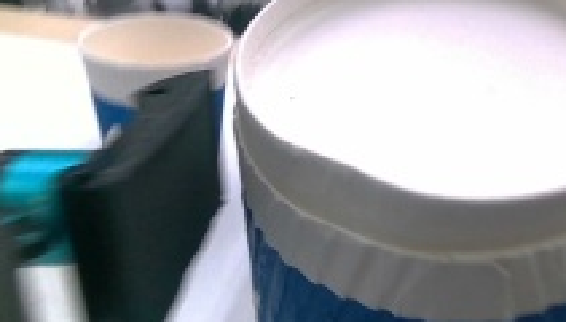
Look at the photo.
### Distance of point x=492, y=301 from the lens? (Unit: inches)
2.5 inches

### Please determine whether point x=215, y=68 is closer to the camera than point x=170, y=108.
No

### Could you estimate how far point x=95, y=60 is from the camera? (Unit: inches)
11.8 inches

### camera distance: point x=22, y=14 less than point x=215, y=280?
No

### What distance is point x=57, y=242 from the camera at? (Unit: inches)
3.1 inches

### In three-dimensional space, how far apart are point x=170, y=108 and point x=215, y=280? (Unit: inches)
8.6 inches

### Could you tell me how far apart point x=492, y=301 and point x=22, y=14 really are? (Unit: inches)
25.1 inches

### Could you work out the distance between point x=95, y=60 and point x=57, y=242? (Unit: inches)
9.4 inches

